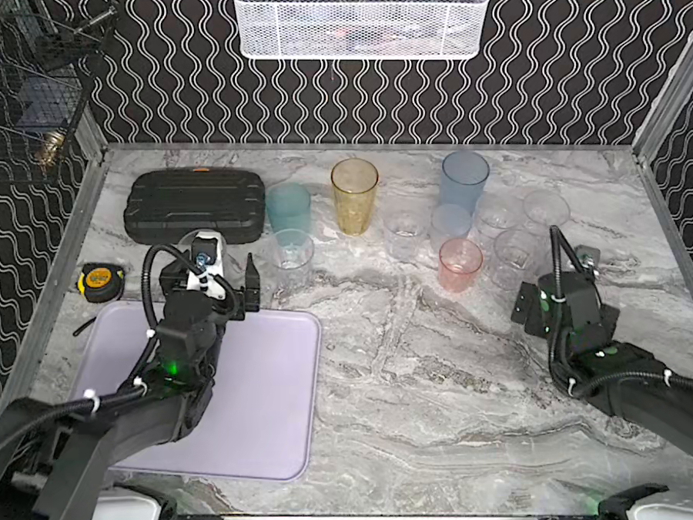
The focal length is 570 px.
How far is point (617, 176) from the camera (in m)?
1.182
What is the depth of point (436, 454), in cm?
83.9
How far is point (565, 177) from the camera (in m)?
1.184
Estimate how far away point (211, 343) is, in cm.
70.9
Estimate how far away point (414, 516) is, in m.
0.797
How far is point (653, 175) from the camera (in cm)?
125.4
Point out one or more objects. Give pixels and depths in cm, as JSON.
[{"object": "clear plain glass", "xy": [406, 224], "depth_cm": 107.5}, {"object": "tall blue plastic cup", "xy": [464, 173], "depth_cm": 99.4}, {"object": "tall yellow plastic cup", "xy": [354, 183], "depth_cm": 99.6}]
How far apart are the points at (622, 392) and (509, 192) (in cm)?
59.9
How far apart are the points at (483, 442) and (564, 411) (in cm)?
13.8
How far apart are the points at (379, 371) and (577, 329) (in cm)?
33.9
